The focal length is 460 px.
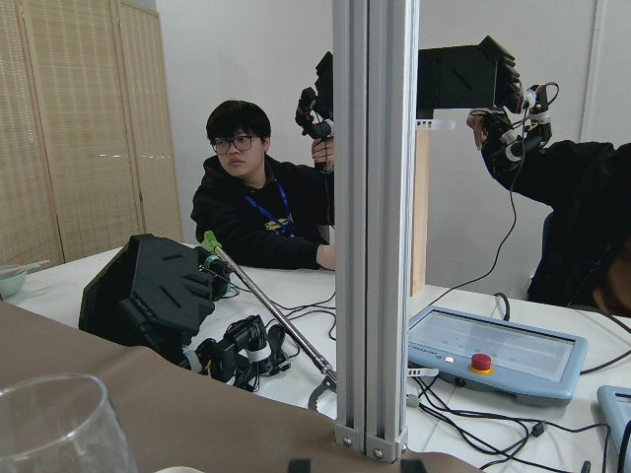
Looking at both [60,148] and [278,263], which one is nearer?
[278,263]

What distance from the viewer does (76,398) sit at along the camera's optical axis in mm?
232

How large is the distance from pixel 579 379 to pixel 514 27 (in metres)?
1.692

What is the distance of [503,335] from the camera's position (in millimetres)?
822

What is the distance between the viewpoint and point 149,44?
2.260 meters

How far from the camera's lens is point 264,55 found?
2.611 m

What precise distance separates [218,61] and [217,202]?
1616 millimetres

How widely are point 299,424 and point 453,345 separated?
0.398m

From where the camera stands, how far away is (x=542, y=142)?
99.1cm

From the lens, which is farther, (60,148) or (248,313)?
(60,148)

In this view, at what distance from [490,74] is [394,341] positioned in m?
0.682

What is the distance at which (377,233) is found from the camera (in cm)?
38.2

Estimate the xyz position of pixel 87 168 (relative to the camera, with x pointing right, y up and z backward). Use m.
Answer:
(-1.010, 0.295, -2.006)

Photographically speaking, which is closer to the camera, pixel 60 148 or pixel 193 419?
pixel 193 419

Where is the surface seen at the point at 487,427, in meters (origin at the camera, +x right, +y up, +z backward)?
(0.237, -0.267, -0.633)

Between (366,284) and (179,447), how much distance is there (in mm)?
258

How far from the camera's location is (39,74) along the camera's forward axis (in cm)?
179.0

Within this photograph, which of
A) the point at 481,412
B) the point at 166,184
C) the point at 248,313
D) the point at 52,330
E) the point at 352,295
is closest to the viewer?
the point at 352,295

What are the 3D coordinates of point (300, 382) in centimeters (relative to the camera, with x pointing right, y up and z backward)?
(-2.7, -24.1, -74.4)

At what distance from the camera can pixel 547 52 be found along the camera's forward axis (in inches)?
74.61

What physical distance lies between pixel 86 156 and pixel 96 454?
206.2 centimetres

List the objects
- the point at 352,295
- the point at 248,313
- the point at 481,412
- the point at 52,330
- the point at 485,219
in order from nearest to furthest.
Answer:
the point at 352,295
the point at 481,412
the point at 52,330
the point at 248,313
the point at 485,219

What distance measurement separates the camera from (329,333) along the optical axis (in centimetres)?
91.3
